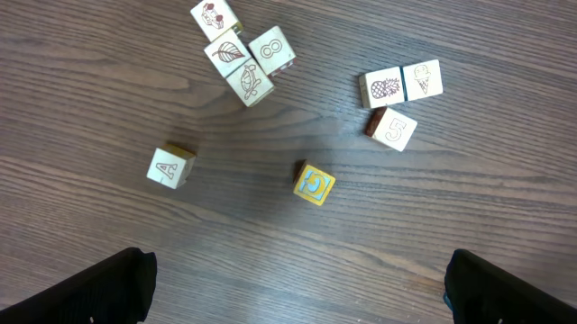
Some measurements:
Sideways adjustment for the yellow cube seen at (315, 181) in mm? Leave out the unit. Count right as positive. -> +24
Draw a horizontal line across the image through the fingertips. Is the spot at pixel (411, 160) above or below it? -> above
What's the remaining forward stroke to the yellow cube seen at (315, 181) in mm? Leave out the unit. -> 160
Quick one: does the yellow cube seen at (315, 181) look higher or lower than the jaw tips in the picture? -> higher
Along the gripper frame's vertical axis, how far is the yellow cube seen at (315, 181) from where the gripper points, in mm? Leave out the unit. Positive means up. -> -59
